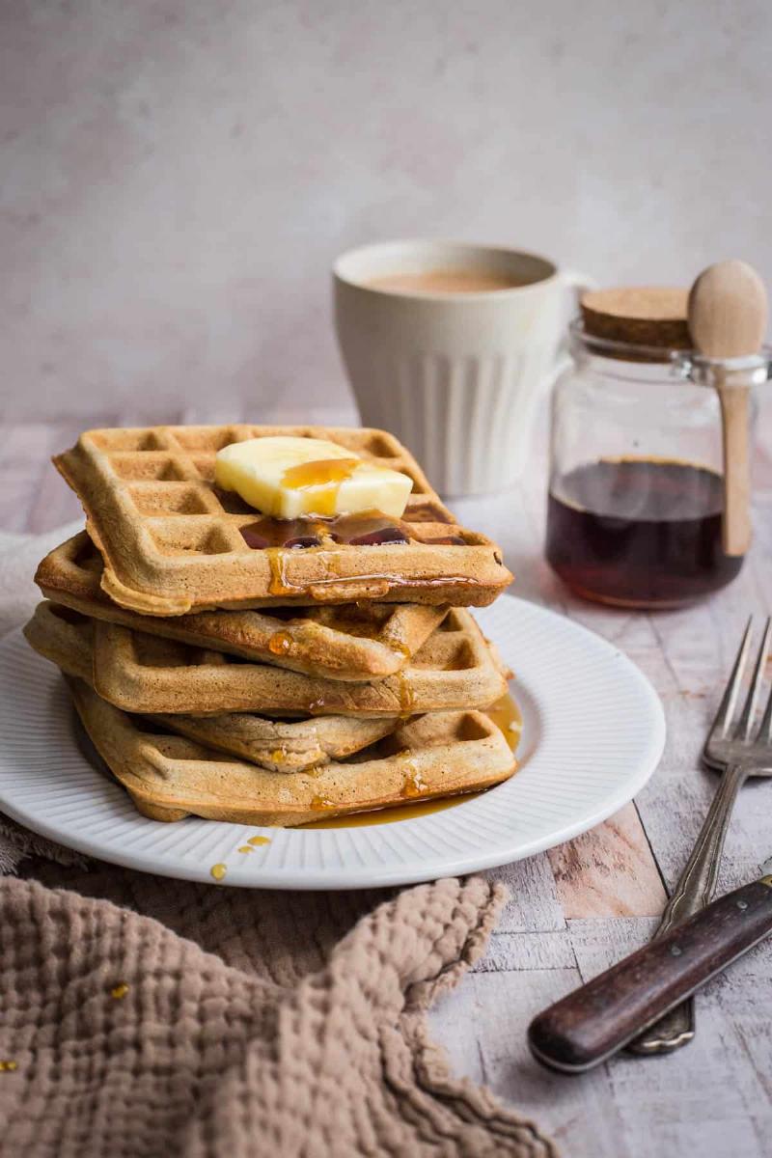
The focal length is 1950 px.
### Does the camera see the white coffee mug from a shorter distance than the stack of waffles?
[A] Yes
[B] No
B

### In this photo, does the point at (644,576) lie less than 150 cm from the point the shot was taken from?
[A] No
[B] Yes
B

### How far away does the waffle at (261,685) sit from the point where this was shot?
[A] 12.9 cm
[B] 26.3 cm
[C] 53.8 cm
C

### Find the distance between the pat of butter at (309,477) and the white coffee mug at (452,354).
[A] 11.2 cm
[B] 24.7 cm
B

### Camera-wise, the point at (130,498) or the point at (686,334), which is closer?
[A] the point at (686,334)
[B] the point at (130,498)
B

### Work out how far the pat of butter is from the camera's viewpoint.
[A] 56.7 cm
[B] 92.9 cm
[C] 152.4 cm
A

